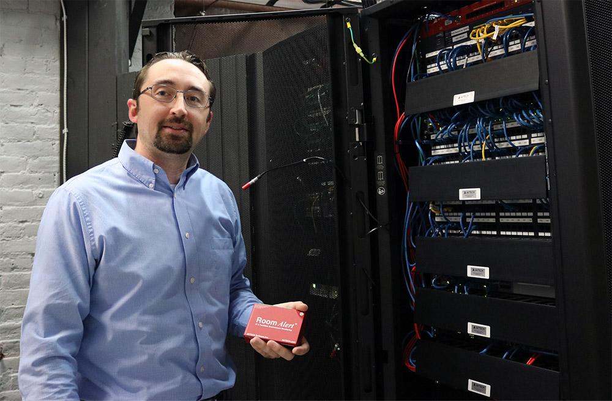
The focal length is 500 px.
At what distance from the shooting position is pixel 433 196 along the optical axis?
1461mm

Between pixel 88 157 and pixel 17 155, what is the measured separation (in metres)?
0.32

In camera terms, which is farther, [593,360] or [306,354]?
[306,354]

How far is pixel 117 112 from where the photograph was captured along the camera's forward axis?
2.28 meters

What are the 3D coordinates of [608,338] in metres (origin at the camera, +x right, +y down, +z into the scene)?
(0.67, 0.31, 1.10)

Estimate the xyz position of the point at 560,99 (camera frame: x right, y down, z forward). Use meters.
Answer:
(0.58, -0.23, 1.12)

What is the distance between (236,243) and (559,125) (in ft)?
2.69

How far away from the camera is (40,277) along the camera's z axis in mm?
911

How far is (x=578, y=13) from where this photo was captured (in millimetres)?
1127

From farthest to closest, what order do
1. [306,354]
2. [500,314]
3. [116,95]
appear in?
[116,95], [306,354], [500,314]

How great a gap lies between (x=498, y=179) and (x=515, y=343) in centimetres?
43

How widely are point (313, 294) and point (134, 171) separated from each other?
0.78 meters

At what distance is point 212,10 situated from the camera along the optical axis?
267cm

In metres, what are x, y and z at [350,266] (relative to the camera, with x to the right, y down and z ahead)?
(0.14, 0.21, 1.58)

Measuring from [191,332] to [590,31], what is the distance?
3.70 feet

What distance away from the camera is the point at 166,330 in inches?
39.6

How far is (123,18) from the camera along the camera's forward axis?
7.77 ft

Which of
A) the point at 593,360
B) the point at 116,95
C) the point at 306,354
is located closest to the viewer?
the point at 593,360

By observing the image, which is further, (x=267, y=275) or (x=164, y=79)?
(x=267, y=275)

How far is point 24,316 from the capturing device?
2.96ft

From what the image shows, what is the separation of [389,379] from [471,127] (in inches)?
31.6

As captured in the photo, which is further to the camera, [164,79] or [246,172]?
[246,172]

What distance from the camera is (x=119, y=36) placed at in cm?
235
